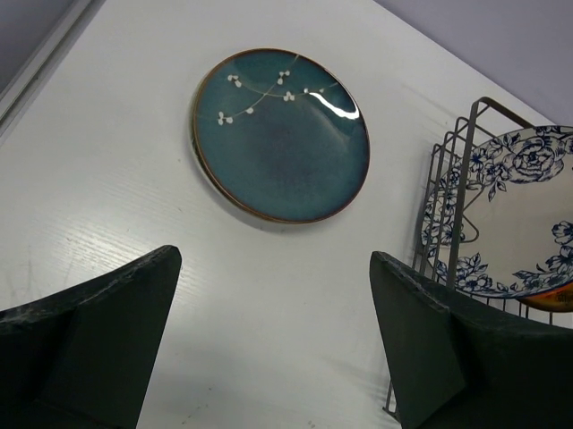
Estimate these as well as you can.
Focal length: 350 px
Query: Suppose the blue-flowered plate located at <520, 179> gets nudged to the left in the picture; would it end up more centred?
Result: Yes.
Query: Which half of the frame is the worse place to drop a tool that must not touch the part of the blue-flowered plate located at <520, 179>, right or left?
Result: Right.
